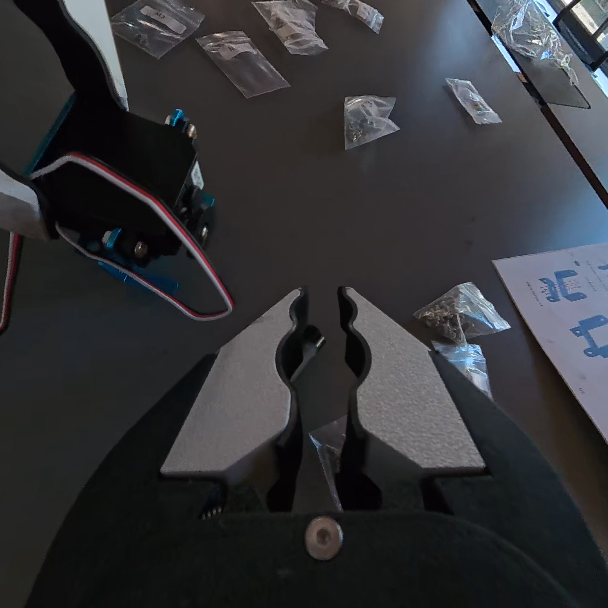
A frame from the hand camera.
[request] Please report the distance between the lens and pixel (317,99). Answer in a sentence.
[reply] The camera is separated from pixel (317,99) by 260 mm.
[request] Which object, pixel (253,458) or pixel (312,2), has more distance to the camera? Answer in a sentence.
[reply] Between pixel (312,2) and pixel (253,458), the one that lies farther from the camera is pixel (312,2).
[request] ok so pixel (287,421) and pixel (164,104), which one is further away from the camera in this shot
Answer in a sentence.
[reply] Measured from the camera, the farther of pixel (287,421) and pixel (164,104) is pixel (164,104).
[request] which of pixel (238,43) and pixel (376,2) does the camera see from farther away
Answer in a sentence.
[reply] Out of pixel (238,43) and pixel (376,2), the one further from the camera is pixel (376,2).
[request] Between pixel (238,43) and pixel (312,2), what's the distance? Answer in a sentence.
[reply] The distance of pixel (238,43) from pixel (312,2) is about 121 mm.
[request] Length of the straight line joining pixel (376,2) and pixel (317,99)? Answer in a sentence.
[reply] The actual distance between pixel (376,2) and pixel (317,99) is close to 201 mm.
